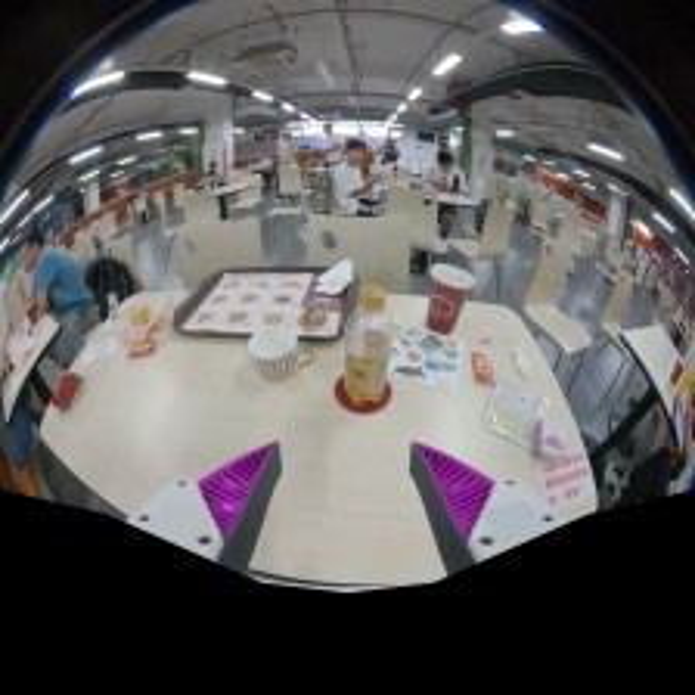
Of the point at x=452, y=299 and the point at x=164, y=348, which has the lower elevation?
point at x=164, y=348

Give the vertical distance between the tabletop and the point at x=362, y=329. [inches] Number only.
5.5

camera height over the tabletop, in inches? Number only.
13.3

